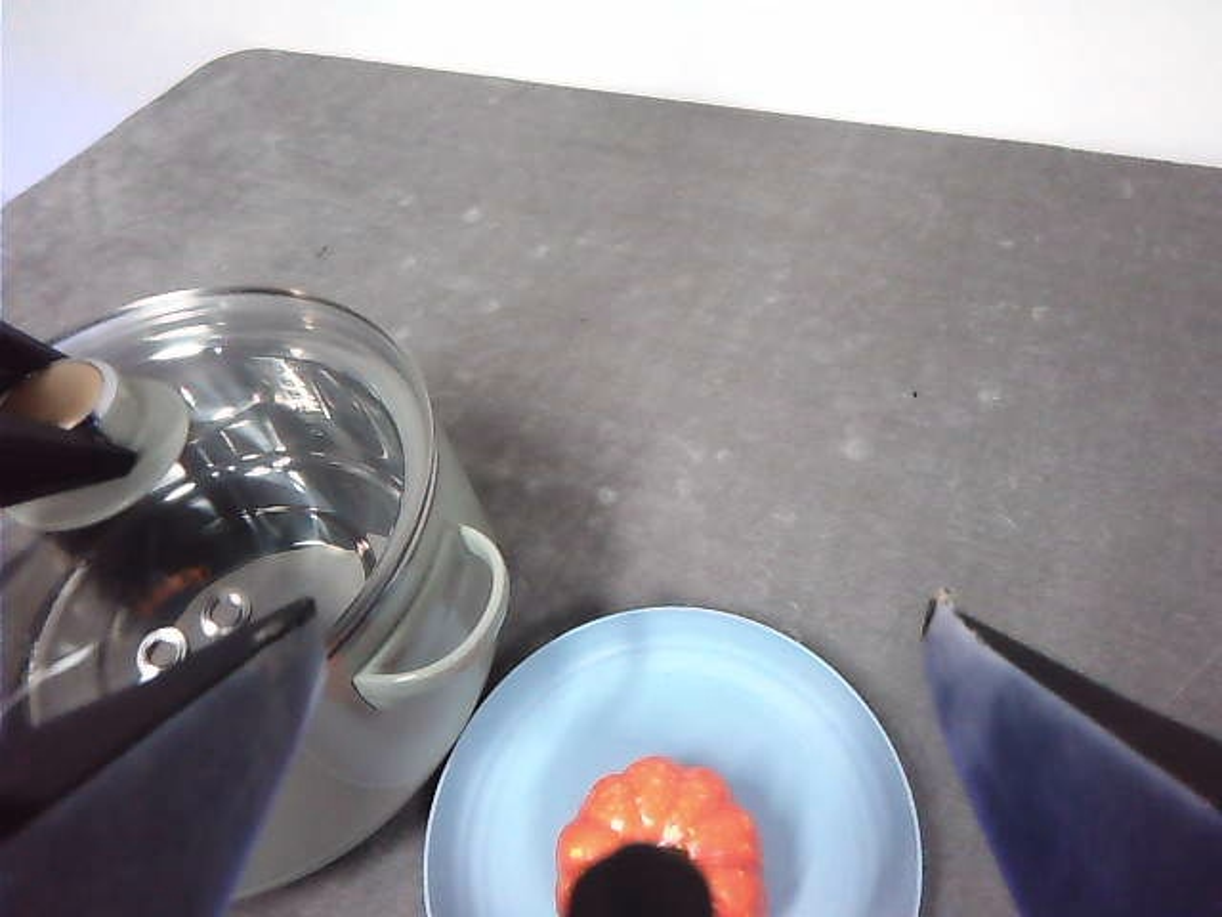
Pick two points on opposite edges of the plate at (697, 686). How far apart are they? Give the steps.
Physical size ≈ 19.3 cm
Edges: (449, 762), (898, 762)
Apparent size = 898 − 449 = 449 px
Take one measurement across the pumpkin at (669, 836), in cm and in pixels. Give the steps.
Physical size ≈ 7.4 cm
Edges: (560, 836), (757, 836)
Apparent size = 757 − 560 = 197 px
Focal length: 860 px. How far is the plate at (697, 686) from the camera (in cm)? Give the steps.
Distance from the camera = focal length × physical size / apparent size = 860 × 19.3 / 449 = 37.0 cm
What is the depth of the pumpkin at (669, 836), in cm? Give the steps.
Distance from the camera = focal length × physical size / apparent size = 860 × 7.4 / 197 = 32.3 cm
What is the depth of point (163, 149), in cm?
80.4
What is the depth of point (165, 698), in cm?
9.4
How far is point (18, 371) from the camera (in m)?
0.310
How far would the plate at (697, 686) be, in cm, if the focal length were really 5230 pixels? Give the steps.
Distance from the camera = focal length × physical size / apparent size = 5230 × 19.3 / 449 = 224.8 cm
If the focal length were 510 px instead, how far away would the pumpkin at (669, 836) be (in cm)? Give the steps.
Distance from the camera = focal length × physical size / apparent size = 510 × 7.4 / 197 = 19.2 cm
